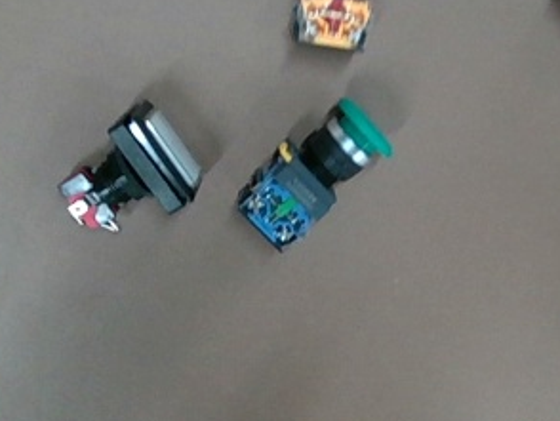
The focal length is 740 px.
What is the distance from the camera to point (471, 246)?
0.413 meters

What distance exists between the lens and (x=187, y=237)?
39.8cm

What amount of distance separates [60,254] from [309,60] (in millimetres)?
164

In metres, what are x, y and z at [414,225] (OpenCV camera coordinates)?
(0.075, 0.008, 0.406)

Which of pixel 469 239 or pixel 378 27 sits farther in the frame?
pixel 469 239

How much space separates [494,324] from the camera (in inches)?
16.91

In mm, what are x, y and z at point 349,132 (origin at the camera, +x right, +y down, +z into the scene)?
(35, -39, 359)

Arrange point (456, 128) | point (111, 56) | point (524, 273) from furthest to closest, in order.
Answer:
point (524, 273), point (456, 128), point (111, 56)

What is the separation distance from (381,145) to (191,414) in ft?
0.629

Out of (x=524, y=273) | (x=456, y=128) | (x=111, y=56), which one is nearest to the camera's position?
(x=111, y=56)

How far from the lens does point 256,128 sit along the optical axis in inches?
15.07

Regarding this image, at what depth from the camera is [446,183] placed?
400 mm

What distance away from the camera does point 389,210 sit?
40.2 cm

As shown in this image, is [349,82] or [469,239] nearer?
[349,82]

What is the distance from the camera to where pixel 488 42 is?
0.378 metres

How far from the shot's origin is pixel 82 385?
419 mm

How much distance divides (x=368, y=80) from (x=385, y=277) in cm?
11.1

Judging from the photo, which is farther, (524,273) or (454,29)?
(524,273)

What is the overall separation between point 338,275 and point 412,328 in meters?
0.056

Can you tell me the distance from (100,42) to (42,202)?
0.087 metres

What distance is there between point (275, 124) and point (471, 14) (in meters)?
0.117

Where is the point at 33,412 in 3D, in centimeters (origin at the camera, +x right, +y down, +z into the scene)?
(-13.4, 11.0, 42.1)

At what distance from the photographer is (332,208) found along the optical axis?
399 millimetres
